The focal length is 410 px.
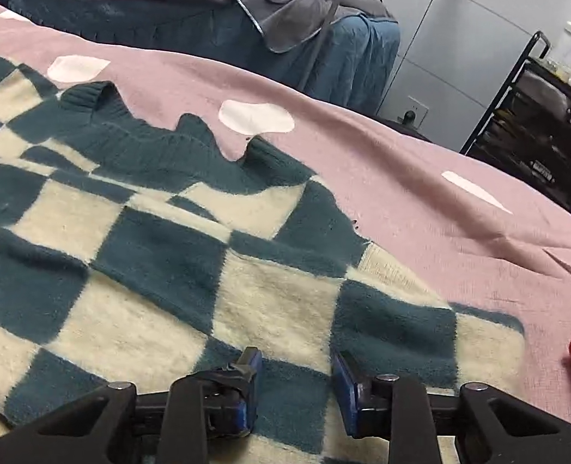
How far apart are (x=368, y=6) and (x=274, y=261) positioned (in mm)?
950

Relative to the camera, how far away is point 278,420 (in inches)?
4.61

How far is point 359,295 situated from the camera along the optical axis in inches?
6.51

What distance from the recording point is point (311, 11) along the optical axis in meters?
0.720

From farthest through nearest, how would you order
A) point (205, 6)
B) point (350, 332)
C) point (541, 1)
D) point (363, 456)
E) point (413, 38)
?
point (413, 38), point (541, 1), point (205, 6), point (350, 332), point (363, 456)

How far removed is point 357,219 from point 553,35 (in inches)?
45.40

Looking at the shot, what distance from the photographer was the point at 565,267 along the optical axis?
211 mm

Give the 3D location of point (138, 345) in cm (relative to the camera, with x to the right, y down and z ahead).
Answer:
(-5.0, 3.8, 12.8)

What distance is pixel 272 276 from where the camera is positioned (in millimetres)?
162

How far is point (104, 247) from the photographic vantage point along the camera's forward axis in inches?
6.13

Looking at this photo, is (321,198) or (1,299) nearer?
(1,299)

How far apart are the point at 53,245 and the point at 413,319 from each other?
0.155 metres

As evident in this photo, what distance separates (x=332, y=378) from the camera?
0.132 metres

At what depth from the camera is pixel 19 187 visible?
176 millimetres

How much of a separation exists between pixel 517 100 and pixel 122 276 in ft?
2.742

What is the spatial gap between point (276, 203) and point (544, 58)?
79.1 cm

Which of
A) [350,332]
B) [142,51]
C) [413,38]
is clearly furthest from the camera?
[413,38]

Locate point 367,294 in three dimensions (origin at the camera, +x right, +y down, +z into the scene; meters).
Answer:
(0.034, 0.026, 0.166)

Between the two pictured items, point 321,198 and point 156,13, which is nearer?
point 321,198

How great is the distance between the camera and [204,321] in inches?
5.53

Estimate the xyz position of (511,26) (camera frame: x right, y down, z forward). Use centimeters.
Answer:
(66.5, -63.5, 97.4)

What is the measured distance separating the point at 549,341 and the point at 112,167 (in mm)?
251

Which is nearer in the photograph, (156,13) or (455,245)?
(455,245)
